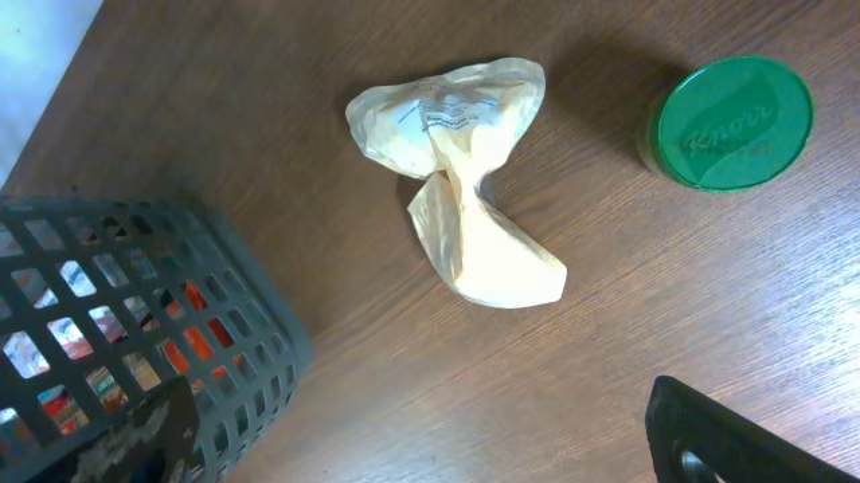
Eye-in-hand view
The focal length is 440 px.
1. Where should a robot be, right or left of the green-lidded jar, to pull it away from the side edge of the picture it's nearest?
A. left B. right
A. left
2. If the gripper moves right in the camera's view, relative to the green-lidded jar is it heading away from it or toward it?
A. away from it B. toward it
B. toward it
